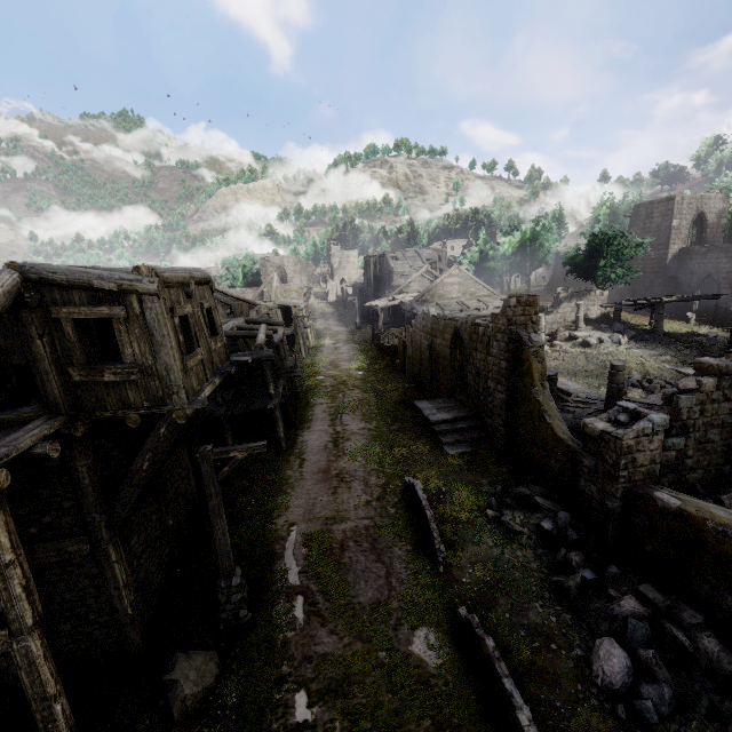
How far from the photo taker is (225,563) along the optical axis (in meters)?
9.28

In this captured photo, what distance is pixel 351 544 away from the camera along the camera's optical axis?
1148cm

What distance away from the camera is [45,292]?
7.09 meters

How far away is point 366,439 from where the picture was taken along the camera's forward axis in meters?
17.8

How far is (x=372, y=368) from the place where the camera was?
102 ft

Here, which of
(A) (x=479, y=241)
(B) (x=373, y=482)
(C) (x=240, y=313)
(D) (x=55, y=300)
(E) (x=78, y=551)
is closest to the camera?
(D) (x=55, y=300)

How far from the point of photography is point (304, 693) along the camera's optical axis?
7.74m

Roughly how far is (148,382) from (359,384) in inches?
753

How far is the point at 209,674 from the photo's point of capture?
8289 millimetres

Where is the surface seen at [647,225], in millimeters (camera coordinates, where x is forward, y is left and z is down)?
(34688, -26720, -13279)

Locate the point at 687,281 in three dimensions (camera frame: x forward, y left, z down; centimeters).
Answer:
(3278, -2884, -753)

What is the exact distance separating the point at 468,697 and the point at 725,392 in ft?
34.7

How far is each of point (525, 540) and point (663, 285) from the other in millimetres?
34291

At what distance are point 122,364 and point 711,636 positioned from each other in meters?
13.8

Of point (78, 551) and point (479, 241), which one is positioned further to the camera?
point (479, 241)

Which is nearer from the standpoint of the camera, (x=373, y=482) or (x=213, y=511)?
(x=213, y=511)

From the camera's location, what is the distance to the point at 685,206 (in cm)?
3241

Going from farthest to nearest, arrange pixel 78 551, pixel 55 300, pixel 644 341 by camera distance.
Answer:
pixel 644 341 → pixel 78 551 → pixel 55 300

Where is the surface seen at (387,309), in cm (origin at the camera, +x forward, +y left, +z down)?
(4450, -257, -688)

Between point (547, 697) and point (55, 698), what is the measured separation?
939 cm

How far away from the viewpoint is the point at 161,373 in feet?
25.5

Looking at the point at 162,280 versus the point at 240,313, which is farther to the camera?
the point at 240,313

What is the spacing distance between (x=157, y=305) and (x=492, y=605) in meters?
10.8
